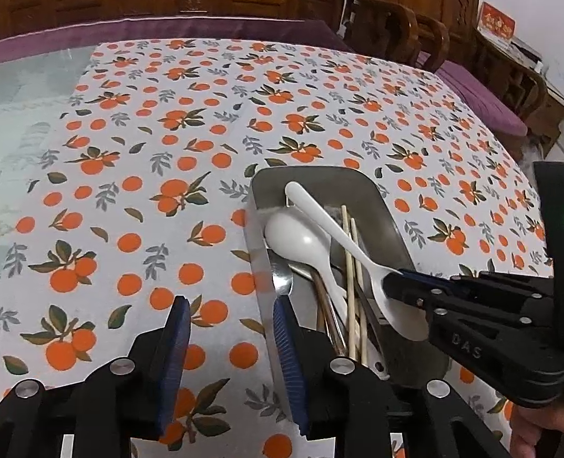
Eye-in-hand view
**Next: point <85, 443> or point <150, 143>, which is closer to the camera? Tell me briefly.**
Between point <85, 443> and point <150, 143>, the one more in the foreground is point <85, 443>.

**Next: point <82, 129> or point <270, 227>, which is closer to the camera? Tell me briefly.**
Between point <82, 129> and point <270, 227>, the one more in the foreground is point <270, 227>.

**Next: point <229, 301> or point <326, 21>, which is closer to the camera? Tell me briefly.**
Between point <229, 301> and point <326, 21>, the one more in the foreground is point <229, 301>.

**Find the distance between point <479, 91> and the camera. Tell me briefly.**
The depth of point <479, 91> is 1077 mm.

